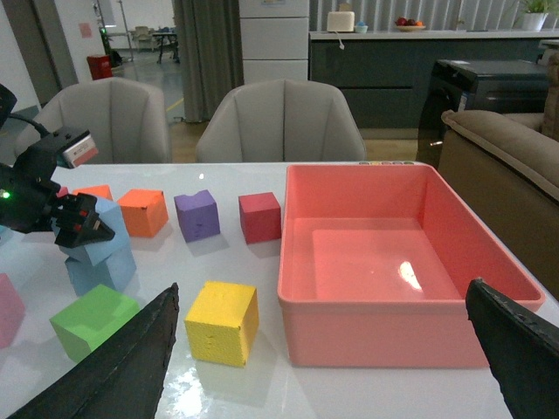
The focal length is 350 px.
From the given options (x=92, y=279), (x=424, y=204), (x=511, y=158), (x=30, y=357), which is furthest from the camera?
(x=511, y=158)

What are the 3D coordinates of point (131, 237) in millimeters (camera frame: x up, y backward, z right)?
(-42, -596, -255)

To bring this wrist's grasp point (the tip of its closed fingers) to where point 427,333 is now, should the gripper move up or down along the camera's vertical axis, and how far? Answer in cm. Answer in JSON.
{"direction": "down", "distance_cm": 9.3}

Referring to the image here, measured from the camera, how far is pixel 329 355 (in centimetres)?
35.6

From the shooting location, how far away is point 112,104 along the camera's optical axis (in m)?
1.036

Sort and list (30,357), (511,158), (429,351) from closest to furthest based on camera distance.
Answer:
(429,351) < (30,357) < (511,158)

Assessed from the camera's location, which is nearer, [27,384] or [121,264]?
[27,384]

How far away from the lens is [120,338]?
77mm

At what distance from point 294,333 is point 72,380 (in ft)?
0.951

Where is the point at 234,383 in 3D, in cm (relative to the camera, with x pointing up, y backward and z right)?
(-17.7, -36.0, -4.7)

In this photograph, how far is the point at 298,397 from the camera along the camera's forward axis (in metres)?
0.347

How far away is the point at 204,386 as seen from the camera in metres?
0.358

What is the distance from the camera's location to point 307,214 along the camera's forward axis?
2.086 feet

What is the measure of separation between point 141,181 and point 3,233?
0.278 meters

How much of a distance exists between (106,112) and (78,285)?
754mm

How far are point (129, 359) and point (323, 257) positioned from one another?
481 mm

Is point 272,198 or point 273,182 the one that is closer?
point 272,198

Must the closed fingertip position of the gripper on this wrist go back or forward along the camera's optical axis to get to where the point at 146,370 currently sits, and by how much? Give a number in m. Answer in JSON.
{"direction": "back", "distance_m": 0.020}

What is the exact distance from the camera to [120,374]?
7.1 centimetres

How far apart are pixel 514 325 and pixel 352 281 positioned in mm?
420

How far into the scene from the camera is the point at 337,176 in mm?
599

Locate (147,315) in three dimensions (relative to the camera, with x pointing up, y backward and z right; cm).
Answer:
(-2.5, -8.5, -3.3)

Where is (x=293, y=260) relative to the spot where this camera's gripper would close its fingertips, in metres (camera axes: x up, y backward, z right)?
(-0.050, -0.437, 0.014)

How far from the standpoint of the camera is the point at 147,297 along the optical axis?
1.550 feet

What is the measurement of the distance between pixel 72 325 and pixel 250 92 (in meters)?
0.811

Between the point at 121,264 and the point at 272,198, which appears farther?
the point at 272,198

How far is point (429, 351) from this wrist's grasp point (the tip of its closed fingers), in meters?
0.310
